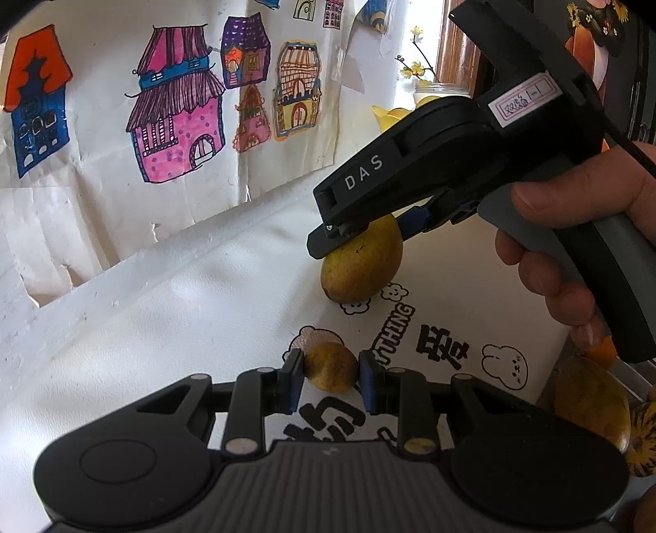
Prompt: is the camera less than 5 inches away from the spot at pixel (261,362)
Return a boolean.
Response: False

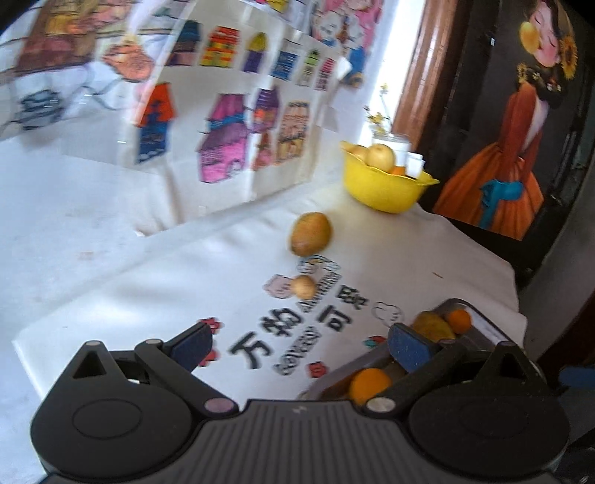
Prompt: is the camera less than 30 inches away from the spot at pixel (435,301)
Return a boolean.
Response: True

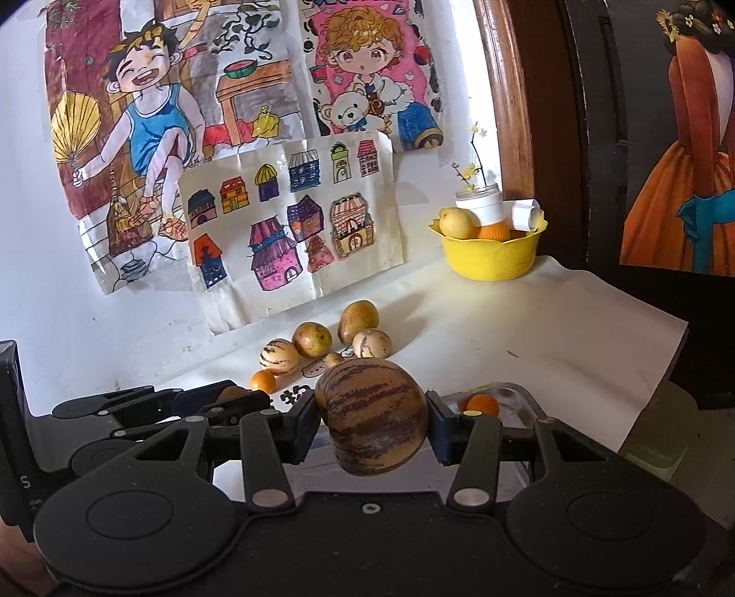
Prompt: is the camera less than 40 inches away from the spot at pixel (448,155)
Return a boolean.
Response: True

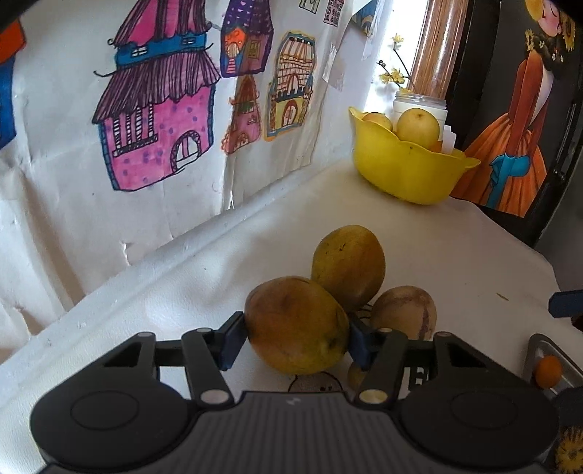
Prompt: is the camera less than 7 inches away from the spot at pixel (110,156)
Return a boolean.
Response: True

